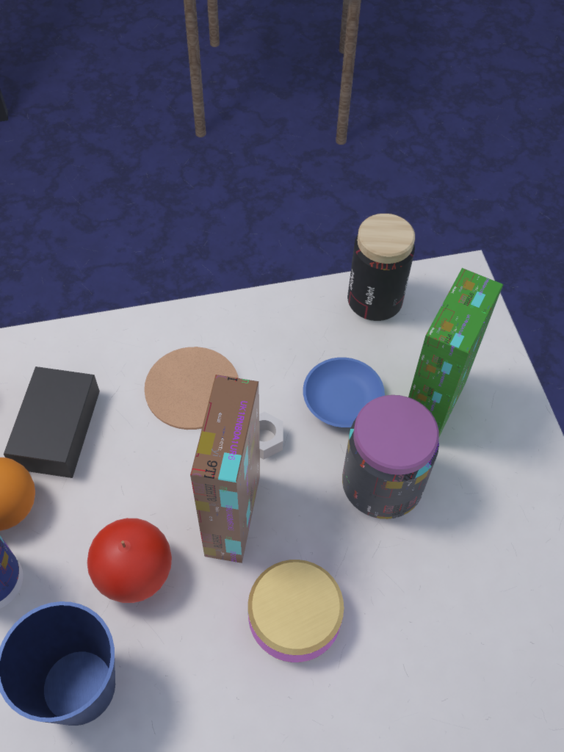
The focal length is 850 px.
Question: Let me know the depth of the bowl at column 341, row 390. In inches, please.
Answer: roughly 35.4 inches

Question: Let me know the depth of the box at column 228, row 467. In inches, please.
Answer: roughly 25.8 inches

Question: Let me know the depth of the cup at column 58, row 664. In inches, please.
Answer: roughly 29.4 inches

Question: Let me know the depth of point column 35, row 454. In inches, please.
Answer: roughly 32.3 inches

